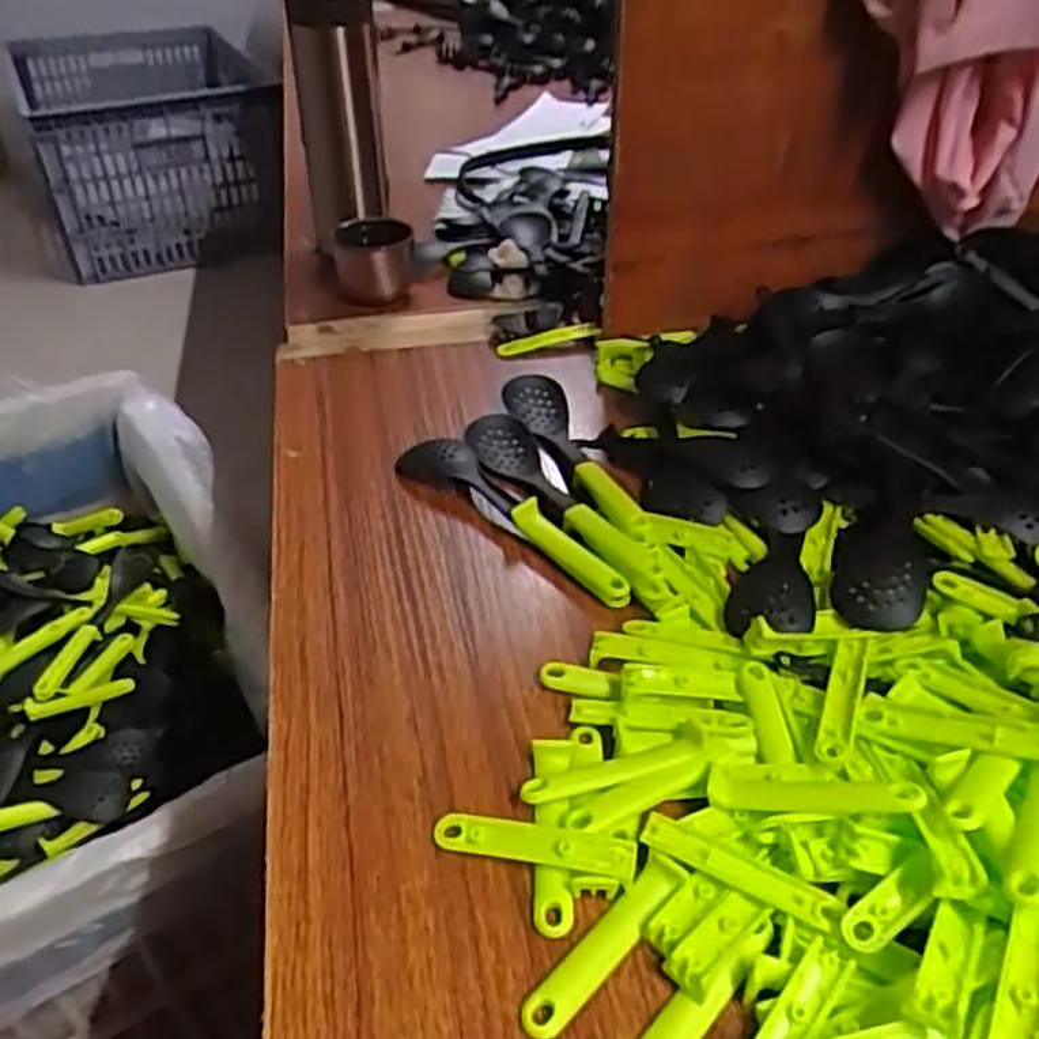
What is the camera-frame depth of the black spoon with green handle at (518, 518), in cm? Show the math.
Opposite edges: (405, 450), (630, 592)
True size parallel to the image plane ≈ 14.4 cm
Size in the image = √((630 − 405)² + (592 − 450)²) = 266 px
Focal length ≈ 900 px
Depth = focal length × true size / size in the image = 900 × 14.4 / 266 = 48.7 cm
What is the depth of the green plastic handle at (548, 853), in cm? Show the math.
Opposite edges: (434, 825), (636, 865)
True size parallel to the image plane ≈ 7.7 cm
Size in the image = √((636 − 434)² + (865 − 825)²) = 206 px
Depth = focal length × true size / size in the image = 900 × 7.7 / 206 = 33.6 cm
